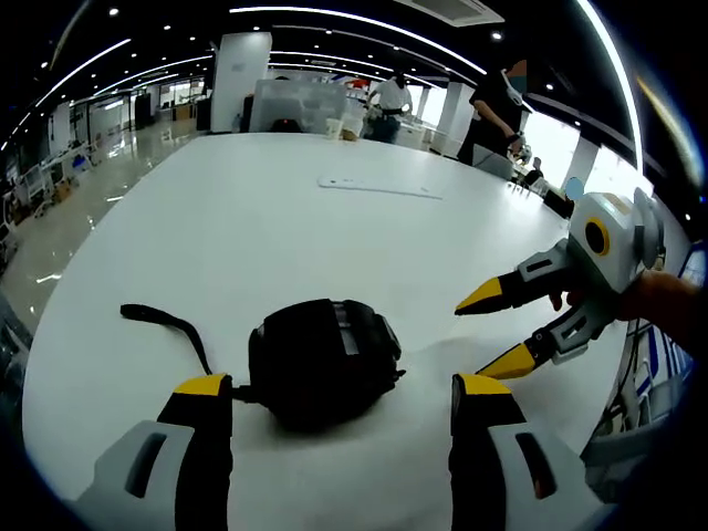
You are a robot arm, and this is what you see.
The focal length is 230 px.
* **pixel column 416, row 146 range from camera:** 297.3 cm
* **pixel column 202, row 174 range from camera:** 42.9 cm
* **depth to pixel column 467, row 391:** 8.4 cm
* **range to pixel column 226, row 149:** 59.5 cm
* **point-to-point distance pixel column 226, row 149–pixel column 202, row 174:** 23.6 cm
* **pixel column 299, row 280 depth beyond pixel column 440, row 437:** 10.4 cm
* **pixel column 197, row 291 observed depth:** 20.8 cm
